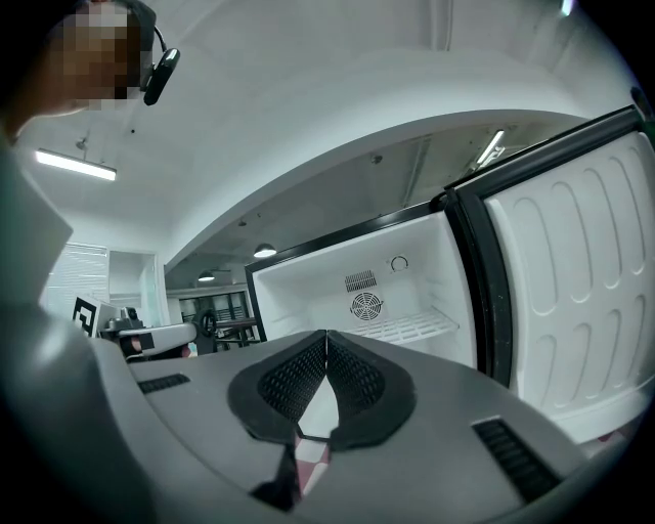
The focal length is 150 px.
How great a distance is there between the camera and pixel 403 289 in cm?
40.3

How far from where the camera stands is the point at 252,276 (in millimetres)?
308

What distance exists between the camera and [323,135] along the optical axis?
112.8cm

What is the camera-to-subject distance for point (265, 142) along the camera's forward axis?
1349 millimetres

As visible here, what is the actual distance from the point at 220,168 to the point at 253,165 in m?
0.612

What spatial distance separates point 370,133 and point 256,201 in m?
1.247

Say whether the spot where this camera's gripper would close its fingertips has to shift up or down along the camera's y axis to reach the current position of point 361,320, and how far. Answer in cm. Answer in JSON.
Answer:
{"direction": "down", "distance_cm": 12.8}

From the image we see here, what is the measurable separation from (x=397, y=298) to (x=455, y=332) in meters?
0.186

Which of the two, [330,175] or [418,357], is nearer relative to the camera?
[418,357]

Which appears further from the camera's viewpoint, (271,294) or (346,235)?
(271,294)

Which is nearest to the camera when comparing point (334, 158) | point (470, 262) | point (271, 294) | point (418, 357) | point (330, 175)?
point (418, 357)

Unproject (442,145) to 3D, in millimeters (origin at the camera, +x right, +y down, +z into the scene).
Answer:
(2247, -2204, 2219)

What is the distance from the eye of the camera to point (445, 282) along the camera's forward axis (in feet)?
0.796

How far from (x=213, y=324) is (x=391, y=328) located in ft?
3.407

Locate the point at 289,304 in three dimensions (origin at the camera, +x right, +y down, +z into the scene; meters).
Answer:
(-0.100, 0.120, 0.386)

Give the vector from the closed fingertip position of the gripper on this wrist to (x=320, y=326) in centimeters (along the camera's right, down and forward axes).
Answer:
(-1.5, 16.7, 36.4)

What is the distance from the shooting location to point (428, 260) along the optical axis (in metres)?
0.303

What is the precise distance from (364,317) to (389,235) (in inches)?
10.82

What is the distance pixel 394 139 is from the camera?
1.057 meters

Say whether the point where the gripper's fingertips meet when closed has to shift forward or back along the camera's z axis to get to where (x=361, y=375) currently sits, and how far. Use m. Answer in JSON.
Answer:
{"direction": "back", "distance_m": 0.038}

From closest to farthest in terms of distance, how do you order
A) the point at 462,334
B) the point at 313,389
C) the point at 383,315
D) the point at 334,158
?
the point at 313,389 < the point at 462,334 < the point at 383,315 < the point at 334,158

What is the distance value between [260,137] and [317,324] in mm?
1926

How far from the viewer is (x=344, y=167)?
2.493 metres

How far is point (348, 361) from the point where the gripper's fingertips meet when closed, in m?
0.034

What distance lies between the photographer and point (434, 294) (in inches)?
12.34

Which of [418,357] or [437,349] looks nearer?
[418,357]

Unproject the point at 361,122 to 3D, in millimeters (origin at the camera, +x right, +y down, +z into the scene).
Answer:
(280, -1123, 1022)
